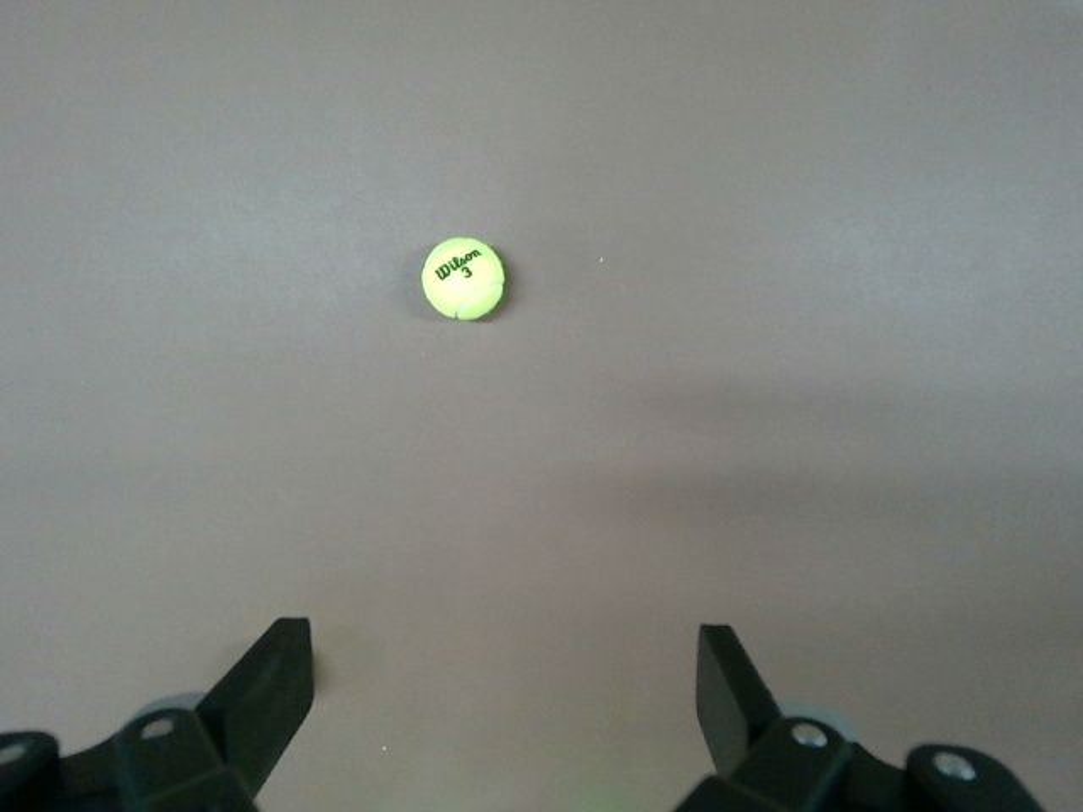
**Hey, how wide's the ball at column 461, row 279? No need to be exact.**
Close to 7 centimeters.

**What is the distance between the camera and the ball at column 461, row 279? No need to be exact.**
About 53 centimeters from the camera.

